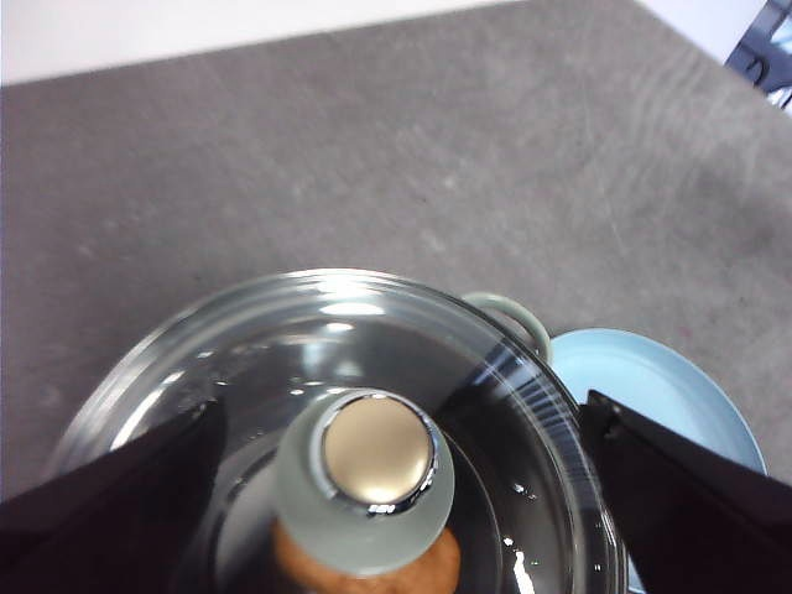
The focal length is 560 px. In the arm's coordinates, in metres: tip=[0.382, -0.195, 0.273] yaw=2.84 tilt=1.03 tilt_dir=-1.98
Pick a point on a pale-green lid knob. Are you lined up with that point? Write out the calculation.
Pale-green lid knob: pixel (365, 477)
Where the gripper would land, going straight down: (369, 510)
Offset right in the image ≈ -0.002 m
Offset up in the image ≈ 0.011 m
Image right, in the arm's axes = (cos(yaw), sin(yaw)) = (cos(2.84), sin(2.84)) = (-0.955, 0.297)
Image up, in the arm's axes = (-sin(yaw), cos(yaw)) = (-0.297, -0.955)
Move = offset right × image right + offset up × image up = -0.002 × (-0.955, 0.297) + 0.011 × (-0.297, -0.955) = (-0.001, -0.011) m
New position = tip + move = (0.382, -0.195) + (-0.001, -0.011) = (0.381, -0.206) m
Length of the move = √((-0.001)² + (-0.011)²) = 0.011 m
Lined up (within 0.02 m)? 0.011 < 0.02, so yes
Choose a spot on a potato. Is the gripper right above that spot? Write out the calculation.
Potato: pixel (426, 571)
Where the gripper would land, going straight down: (369, 510)
Offset right in the image ≈ 0.036 m
Offset up in the image ≈ 0.001 m
Image right, in the arm's axes = (cos(yaw), sin(yaw)) = (cos(2.84), sin(2.84)) = (-0.955, 0.297)
Image up, in the arm's axes = (-sin(yaw), cos(yaw)) = (-0.297, -0.955)
Move = offset right × image right + offset up × image up = 0.036 × (-0.955, 0.297) + 0.001 × (-0.297, -0.955) = (-0.035, 0.010) m
New position = tip + move = (0.382, -0.195) + (-0.035, 0.010) = (0.347, -0.185) m
Length of the move = √((-0.035)² + 0.010²) = 0.036 m
Lined up (within 0.02 m)? 0.036 ≥ 0.02, so no
